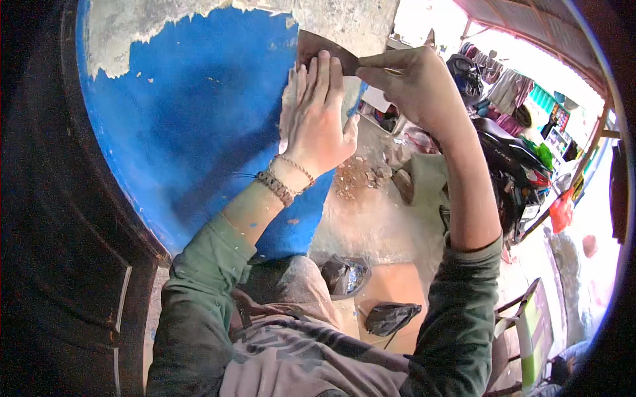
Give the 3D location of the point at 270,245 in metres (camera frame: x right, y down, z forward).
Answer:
(-0.149, 0.185, 0.680)

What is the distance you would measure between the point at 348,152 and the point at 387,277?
2.870 ft

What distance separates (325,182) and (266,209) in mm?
272

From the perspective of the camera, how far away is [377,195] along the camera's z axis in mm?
1242

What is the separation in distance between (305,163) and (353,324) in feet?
2.579

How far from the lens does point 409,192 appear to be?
4.176 feet

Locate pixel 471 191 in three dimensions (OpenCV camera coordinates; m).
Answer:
(0.149, 0.000, 0.150)

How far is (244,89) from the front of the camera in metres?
0.313

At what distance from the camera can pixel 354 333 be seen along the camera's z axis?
2.257ft

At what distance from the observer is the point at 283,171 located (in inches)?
9.11

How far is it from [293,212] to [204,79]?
0.397m

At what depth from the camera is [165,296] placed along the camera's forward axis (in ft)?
0.569

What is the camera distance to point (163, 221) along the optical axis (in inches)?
21.06

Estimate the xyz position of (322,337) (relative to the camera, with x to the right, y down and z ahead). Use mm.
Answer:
(16, 269, 308)

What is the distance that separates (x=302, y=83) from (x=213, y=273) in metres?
0.269

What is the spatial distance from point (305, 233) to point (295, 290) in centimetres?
18.7

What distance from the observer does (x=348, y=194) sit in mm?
1177

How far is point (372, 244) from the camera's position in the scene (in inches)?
39.54
